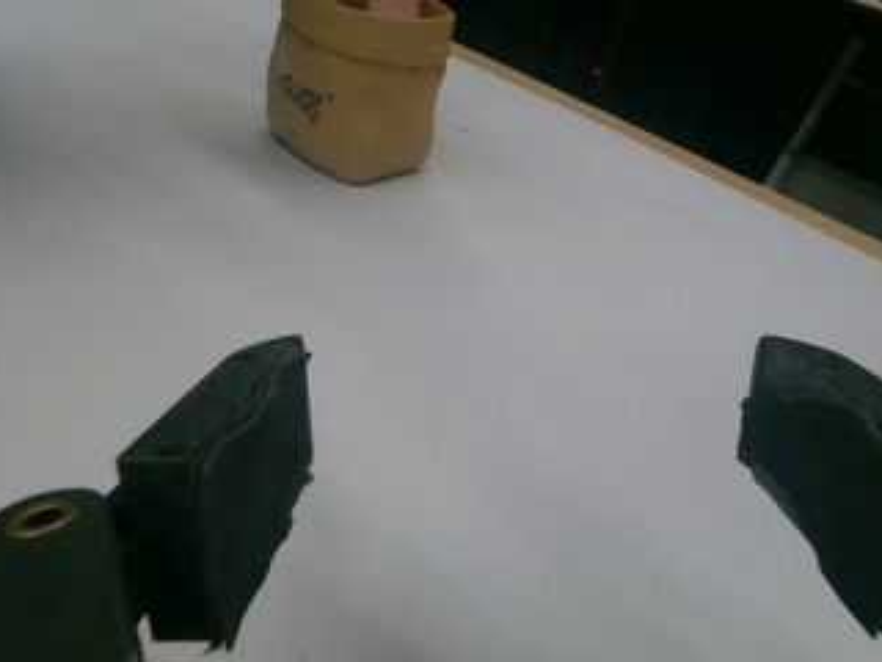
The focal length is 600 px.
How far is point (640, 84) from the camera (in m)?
1.738
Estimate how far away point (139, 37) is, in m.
0.369
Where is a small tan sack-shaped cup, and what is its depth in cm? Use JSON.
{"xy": [359, 62], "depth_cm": 25.1}
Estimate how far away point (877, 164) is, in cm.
146.4
